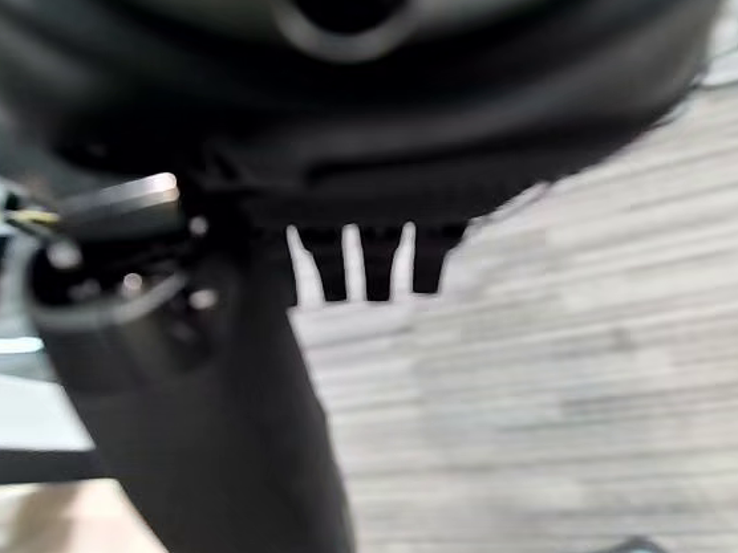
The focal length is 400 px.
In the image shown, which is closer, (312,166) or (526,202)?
(312,166)

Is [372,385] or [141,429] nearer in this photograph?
[141,429]

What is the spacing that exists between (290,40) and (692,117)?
677mm

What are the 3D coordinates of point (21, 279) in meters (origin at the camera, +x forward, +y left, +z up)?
(0.054, 0.046, 0.000)

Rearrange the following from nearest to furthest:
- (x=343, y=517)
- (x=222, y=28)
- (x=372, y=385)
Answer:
(x=222, y=28), (x=343, y=517), (x=372, y=385)

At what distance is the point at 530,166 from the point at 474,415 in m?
0.510

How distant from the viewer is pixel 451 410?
0.529 meters

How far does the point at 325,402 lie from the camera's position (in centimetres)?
60.1

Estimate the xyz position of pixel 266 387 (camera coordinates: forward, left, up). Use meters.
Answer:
(0.063, 0.017, -0.018)

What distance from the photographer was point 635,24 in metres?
0.049

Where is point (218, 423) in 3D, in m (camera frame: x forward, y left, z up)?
(0.059, 0.023, -0.022)

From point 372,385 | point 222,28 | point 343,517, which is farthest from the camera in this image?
point 372,385

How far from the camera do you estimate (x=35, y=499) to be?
0.312 metres

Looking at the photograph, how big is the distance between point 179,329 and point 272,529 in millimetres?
45

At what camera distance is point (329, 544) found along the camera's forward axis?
0.081 metres

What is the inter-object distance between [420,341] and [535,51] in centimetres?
54.1

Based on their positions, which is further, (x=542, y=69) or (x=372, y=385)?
(x=372, y=385)

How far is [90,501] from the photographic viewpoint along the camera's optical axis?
320mm

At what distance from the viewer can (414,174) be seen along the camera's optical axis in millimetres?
61

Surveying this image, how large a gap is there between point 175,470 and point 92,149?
1.89 inches

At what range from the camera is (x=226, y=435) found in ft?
0.199

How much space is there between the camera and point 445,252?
0.130 meters
